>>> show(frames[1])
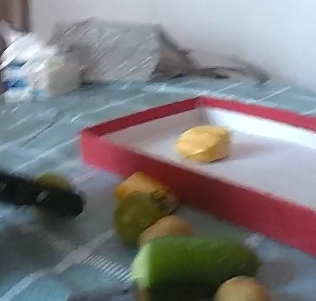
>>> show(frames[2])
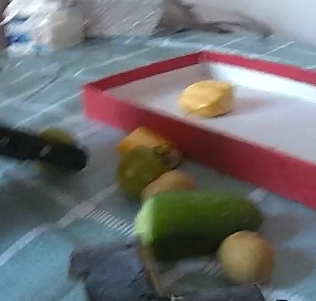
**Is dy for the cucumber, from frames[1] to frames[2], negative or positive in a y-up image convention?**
positive

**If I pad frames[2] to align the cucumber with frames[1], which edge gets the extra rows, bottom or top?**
top

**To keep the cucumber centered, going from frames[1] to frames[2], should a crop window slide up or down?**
up

